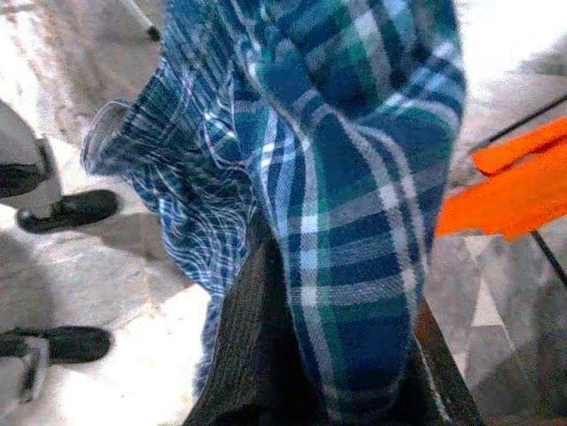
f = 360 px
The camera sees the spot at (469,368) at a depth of 88.9 centimeters.
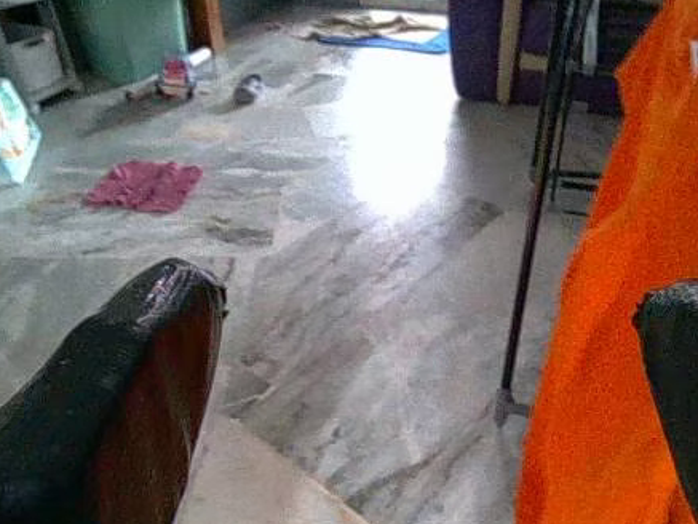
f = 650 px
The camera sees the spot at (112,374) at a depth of 6.7 centimeters.
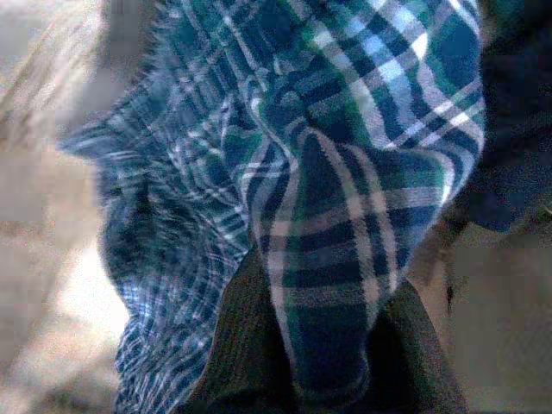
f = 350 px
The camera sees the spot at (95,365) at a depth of 70.8 centimeters.
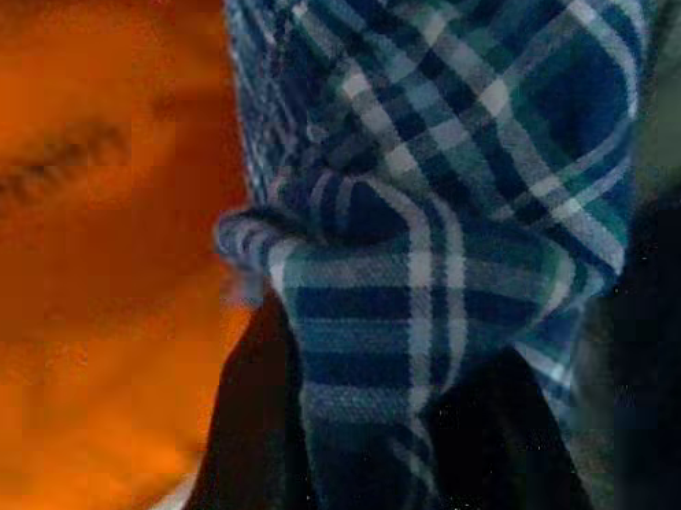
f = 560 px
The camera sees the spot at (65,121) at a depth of 22.5 centimeters.
